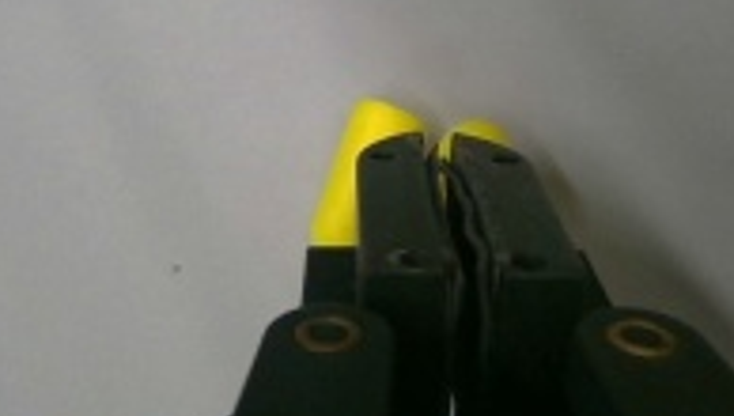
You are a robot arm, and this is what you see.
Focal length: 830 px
How far is the point at (81, 368) from where the picture was taken?
Approximately 138 millimeters.
Is the point at (346, 300) farther from the camera than the point at (28, 62), or is it the other way around?
The more distant is the point at (28, 62).
Which is nearest the camera out of the point at (175, 304) and the point at (629, 361)?
It looks like the point at (629, 361) is nearer.
Relative to the camera, is the point at (5, 221) farther off than the point at (569, 342)? (Y/N)
Y
How far is the point at (629, 361) from the point at (569, 342)?
Around 8 millimeters, point to point.
